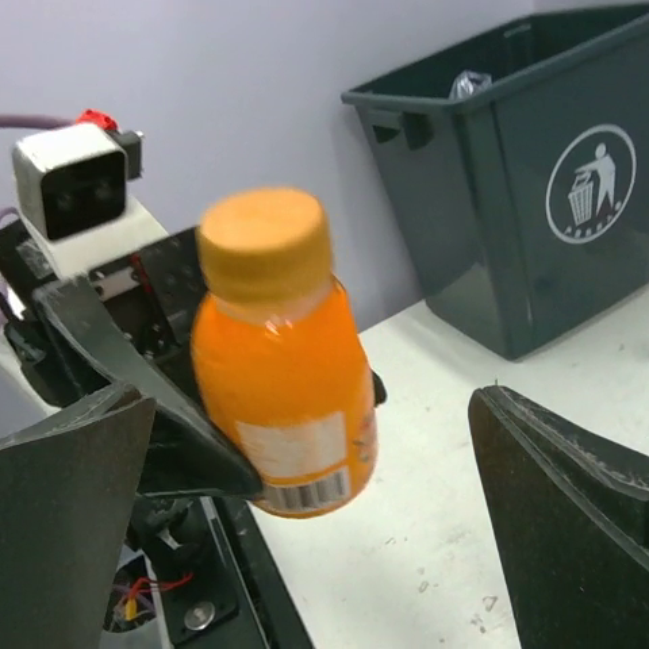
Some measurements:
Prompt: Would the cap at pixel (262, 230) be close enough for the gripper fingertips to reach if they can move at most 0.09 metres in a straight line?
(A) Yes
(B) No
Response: (A)

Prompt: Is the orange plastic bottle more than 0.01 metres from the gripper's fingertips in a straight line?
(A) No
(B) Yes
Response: (B)

